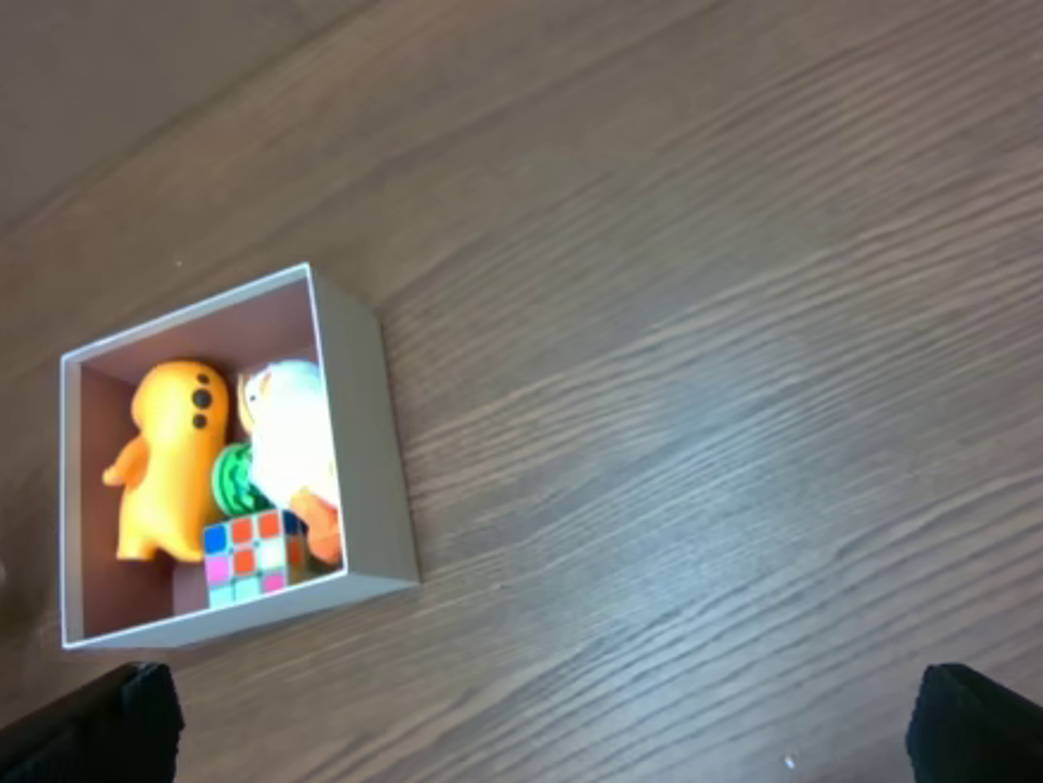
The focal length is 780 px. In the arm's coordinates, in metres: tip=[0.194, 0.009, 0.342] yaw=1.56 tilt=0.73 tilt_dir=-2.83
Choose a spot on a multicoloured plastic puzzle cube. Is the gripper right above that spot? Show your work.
Multicoloured plastic puzzle cube: pixel (255, 546)
Going straight down, the gripper lands at: (711, 646)
Offset right in the image ≈ -0.263 m
Offset up in the image ≈ 0.056 m
Image right, in the arm's axes = (cos(yaw), sin(yaw)) = (cos(1.56), sin(1.56)) = (0.011, 1.000)
Image up, in the arm's axes = (-sin(yaw), cos(yaw)) = (-1.000, 0.011)
Move = offset right × image right + offset up × image up = -0.263 × (0.011, 1.000) + 0.056 × (-1.000, 0.011) = (-0.059, -0.262) m
New position = tip + move = (0.194, 0.009) + (-0.059, -0.262) = (0.135, -0.253) m
Length of the move = √((-0.059)² + (-0.262)²) = 0.269 m
Lined up (within 0.02 m)? 0.269 ≥ 0.02, so no
